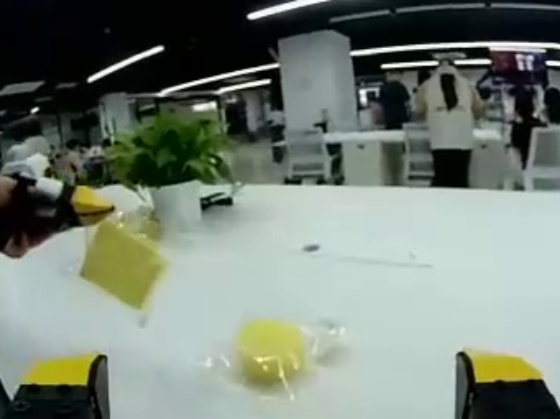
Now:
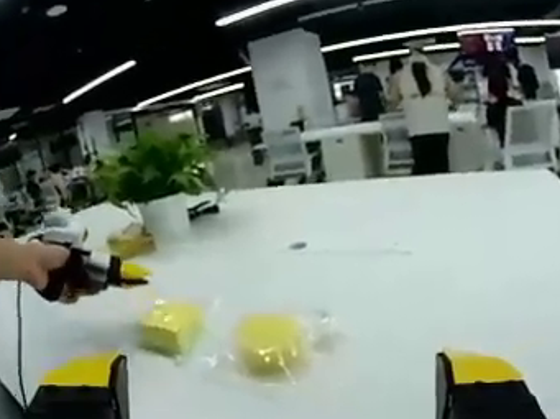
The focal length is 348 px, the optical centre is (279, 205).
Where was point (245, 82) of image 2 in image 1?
[272, 79]
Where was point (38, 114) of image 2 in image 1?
[62, 90]
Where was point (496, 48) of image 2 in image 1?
[527, 68]
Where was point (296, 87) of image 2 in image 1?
[322, 89]
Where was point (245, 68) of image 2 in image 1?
[273, 64]
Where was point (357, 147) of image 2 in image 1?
[378, 154]
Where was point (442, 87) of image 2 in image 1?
[469, 103]
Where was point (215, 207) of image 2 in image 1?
[229, 200]
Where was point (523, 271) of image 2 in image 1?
[544, 299]
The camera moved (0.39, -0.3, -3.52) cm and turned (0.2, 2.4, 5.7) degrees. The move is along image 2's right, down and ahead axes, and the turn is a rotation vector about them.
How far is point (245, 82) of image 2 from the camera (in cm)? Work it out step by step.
In image 1: (272, 79)
Lens distortion: too large to triangulate
Depth by eye ≈ 558.0 cm
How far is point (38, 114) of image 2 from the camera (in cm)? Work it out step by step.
In image 1: (62, 90)
Lens distortion: too large to triangulate
Depth by eye ≈ 472.6 cm
